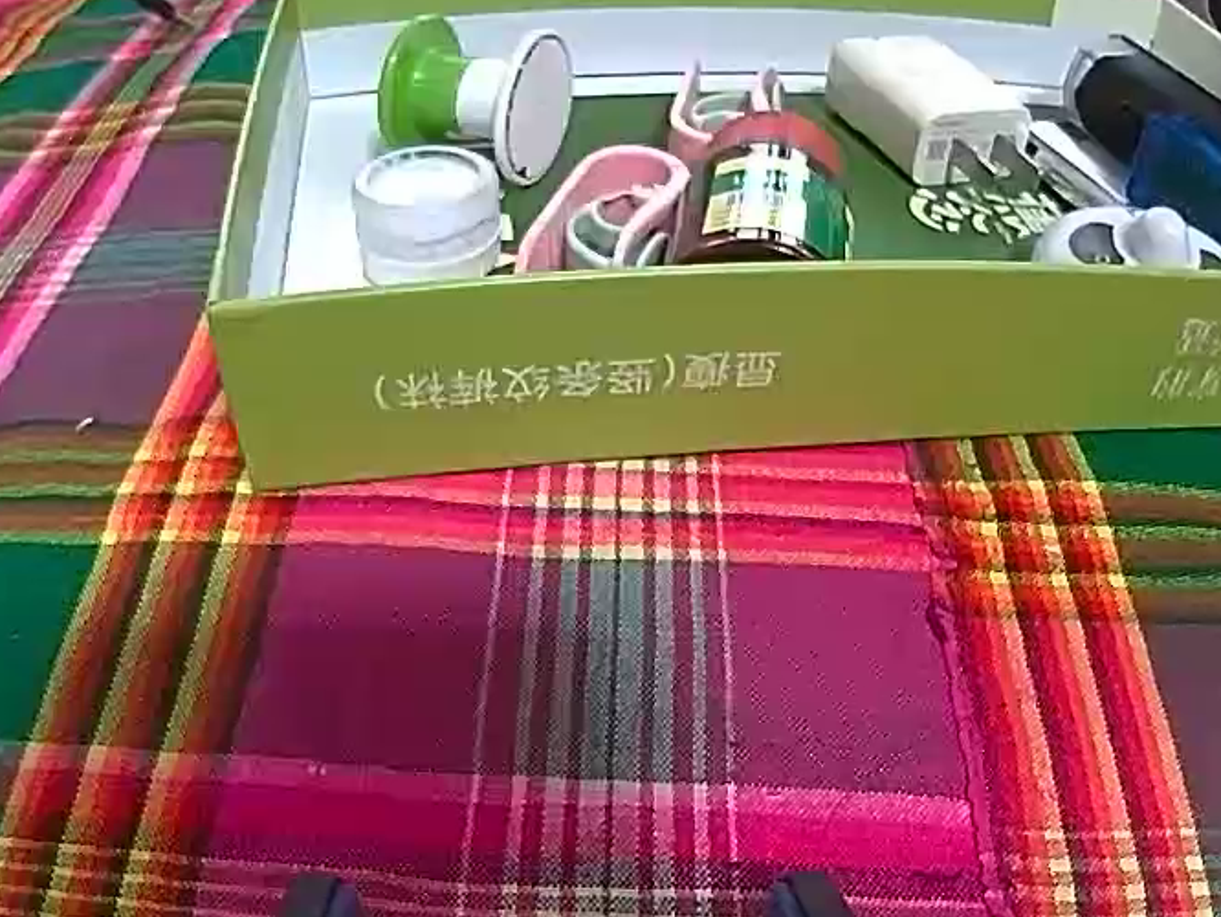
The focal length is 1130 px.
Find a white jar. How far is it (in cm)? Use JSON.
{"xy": [424, 208], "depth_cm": 19.0}
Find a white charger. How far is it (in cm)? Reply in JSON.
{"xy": [932, 103], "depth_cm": 21.8}
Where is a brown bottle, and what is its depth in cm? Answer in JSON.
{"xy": [758, 197], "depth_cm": 16.4}
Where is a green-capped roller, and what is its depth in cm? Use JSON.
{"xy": [473, 85], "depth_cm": 21.1}
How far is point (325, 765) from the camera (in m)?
0.14
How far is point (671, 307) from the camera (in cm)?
15.1
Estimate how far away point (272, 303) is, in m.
0.14
